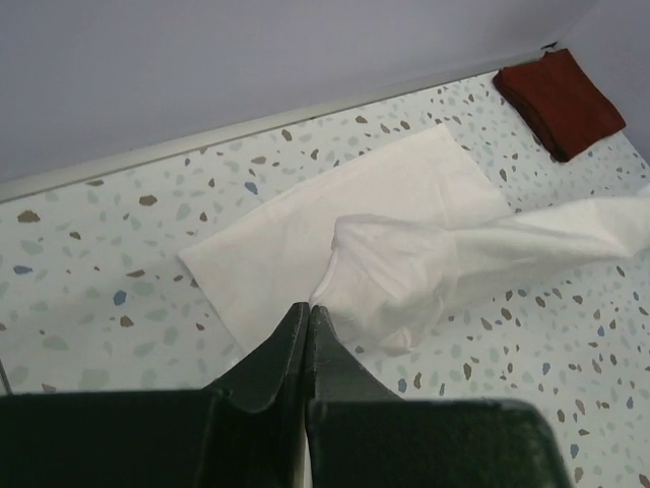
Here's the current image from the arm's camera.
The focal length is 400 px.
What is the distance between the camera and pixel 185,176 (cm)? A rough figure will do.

It's 48 centimetres away.

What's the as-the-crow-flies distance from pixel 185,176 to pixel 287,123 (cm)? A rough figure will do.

Roughly 17 centimetres.

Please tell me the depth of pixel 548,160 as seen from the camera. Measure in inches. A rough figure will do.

Around 28 inches.

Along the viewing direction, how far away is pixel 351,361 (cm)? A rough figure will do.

Somewhere near 9 centimetres.

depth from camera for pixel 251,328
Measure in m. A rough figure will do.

0.44 metres from the camera.

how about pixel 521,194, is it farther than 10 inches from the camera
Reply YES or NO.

YES.

